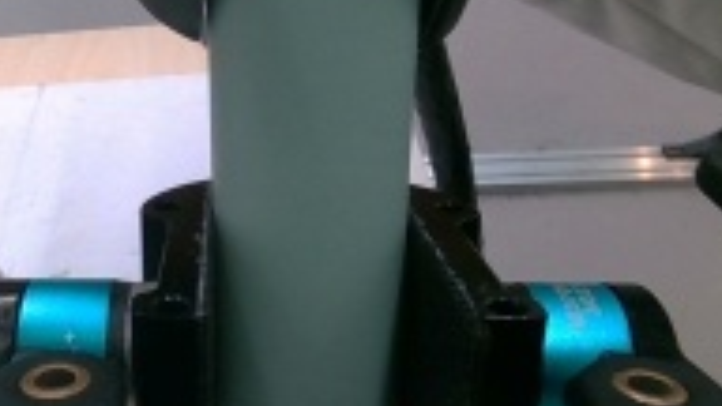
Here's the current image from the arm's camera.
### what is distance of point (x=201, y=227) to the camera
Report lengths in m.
0.088 m

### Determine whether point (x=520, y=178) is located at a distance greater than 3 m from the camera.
No

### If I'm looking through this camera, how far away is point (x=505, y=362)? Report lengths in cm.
7.4 cm

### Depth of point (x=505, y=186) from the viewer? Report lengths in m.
1.399 m

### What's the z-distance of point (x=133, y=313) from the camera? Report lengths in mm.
72 mm

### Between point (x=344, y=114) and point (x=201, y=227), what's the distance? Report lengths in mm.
20 mm

